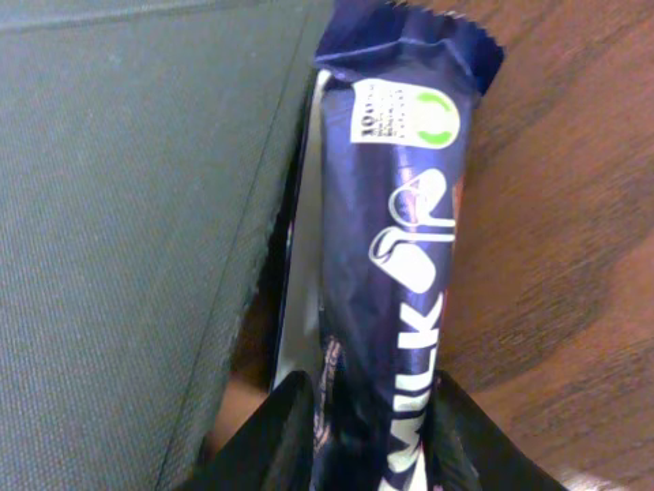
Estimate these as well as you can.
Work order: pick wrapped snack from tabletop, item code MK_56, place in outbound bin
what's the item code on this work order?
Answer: MK_56
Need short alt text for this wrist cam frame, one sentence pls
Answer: A gripper reaches for a wrapped item lying on a brown wood-grain surface next to a grey-green object.
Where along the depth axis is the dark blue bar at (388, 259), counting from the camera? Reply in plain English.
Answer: The dark blue bar at (388, 259) appears at a camera distance of 74 millimetres.
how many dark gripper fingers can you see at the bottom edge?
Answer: Two dark gripper fingers are visible.
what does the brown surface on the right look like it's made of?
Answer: It looks like wood, or something with a wood-grain finish.
